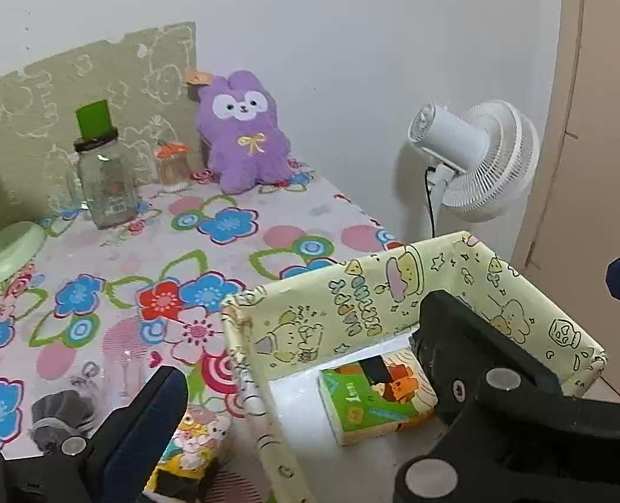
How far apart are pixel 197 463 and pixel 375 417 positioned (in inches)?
4.73

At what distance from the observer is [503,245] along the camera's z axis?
48.51 inches

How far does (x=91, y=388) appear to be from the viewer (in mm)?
264

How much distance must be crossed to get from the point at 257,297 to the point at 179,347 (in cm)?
13.8

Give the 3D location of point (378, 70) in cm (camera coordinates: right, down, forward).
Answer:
(14.2, -39.3, 70.6)

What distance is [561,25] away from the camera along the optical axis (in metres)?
0.754

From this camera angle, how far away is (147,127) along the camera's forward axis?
0.576 metres

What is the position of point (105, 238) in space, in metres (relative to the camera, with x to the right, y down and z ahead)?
(-0.300, -0.022, 0.473)

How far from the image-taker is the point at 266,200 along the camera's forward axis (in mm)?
531

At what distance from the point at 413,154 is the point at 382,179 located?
104 mm

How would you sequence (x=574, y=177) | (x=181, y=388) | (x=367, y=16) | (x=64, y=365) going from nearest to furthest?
(x=181, y=388), (x=64, y=365), (x=367, y=16), (x=574, y=177)

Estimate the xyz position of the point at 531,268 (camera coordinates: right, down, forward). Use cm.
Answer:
(83.3, 5.6, 119.4)

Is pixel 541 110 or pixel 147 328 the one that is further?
pixel 541 110

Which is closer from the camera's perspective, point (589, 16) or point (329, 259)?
point (329, 259)

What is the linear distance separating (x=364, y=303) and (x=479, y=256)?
3.70 inches

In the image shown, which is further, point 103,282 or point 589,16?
point 589,16

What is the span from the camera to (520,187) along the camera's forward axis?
0.617 meters

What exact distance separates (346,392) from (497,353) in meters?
0.177

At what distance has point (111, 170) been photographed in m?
0.457

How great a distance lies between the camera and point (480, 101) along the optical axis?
862 millimetres

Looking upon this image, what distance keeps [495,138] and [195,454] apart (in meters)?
0.739

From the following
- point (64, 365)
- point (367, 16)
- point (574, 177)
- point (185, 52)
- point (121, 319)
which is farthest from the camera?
point (574, 177)

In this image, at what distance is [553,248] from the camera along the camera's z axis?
1.074m
